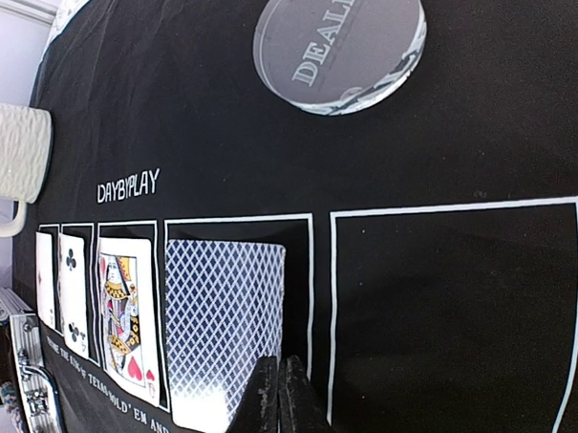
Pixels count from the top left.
> Follow the gripper's pointing line: does it get within 4 cm of the card @ (124,258)? (yes/no)
no
